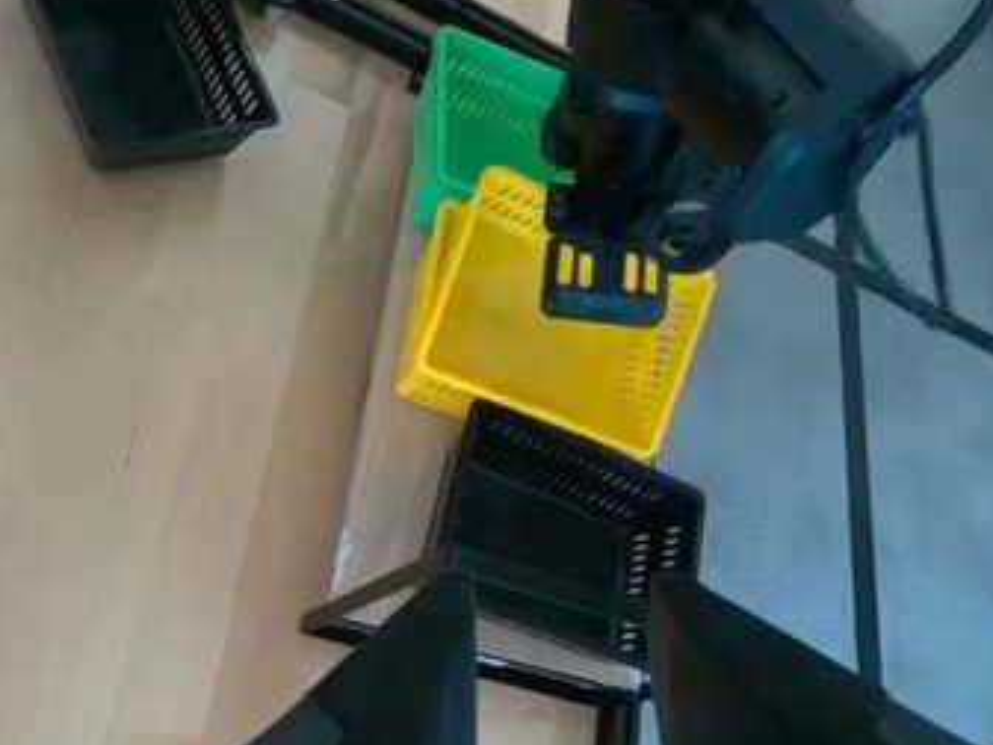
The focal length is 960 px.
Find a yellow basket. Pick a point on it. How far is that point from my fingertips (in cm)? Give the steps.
Where the fingertips would meet: pixel (548, 616), depth ≈ 10.9 cm
Yellow basket: pixel (583, 373), depth ≈ 61.2 cm
Forward = object depth - fingertip depth = 61.2 - 10.9 = 50.3 cm
Right of the fingertips ≈ 7.1 cm
Down from the fingertips ≈ -6.9 cm
Distance = √(forward² + right² + down²) = √(50.3² + 7.1² + (-6.9)²) = 51.3 cm
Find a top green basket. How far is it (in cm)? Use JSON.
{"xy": [492, 90], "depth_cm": 61.8}
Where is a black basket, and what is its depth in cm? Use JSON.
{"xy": [161, 81], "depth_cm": 60.1}
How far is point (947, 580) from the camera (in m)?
2.170
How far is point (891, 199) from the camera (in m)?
2.596
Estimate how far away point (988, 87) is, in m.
3.061
